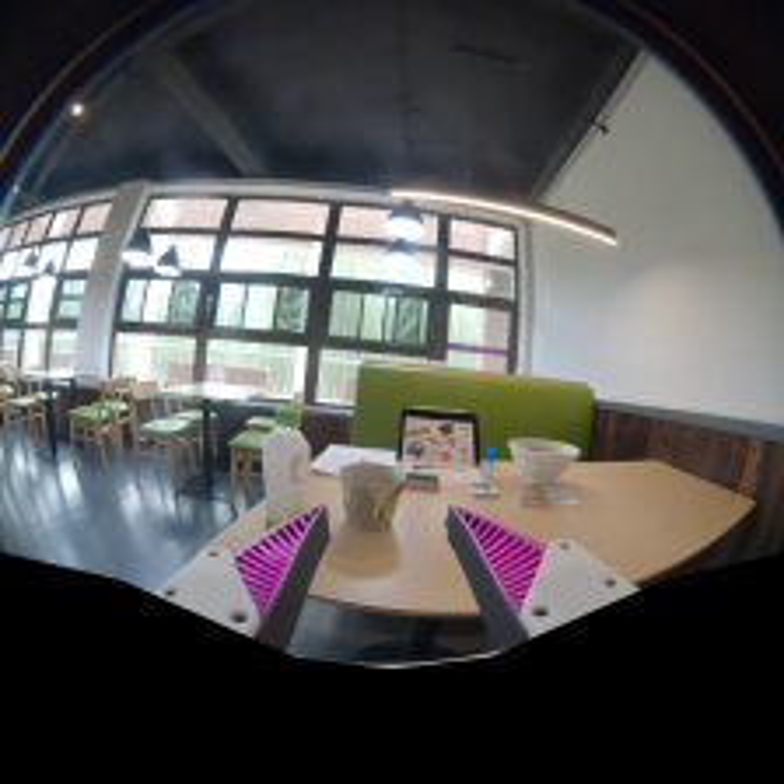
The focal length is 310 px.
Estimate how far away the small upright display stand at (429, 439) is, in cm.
96.2
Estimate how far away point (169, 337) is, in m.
2.881
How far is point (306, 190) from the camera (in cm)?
296.0
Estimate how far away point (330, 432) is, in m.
3.125
